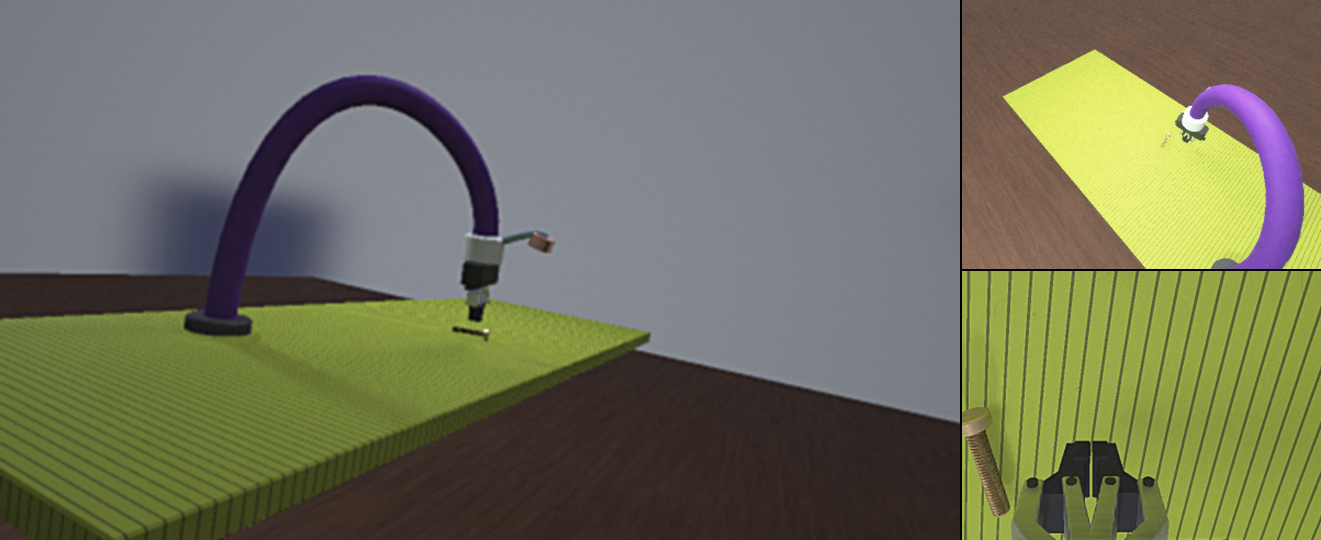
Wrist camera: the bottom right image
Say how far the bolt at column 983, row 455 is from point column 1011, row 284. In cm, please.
About 10.3 cm.
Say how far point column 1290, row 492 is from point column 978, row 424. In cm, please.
About 20.4 cm.
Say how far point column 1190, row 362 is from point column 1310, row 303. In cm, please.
About 7.2 cm.
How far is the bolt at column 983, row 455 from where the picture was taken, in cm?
The depth is 19.1 cm.
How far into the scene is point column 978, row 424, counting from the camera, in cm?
Depth: 17.9 cm.
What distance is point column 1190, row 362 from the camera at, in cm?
About 19.4 cm from the camera.
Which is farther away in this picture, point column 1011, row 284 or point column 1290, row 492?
Point column 1290, row 492, I'd say.
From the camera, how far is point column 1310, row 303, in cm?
About 18.5 cm.
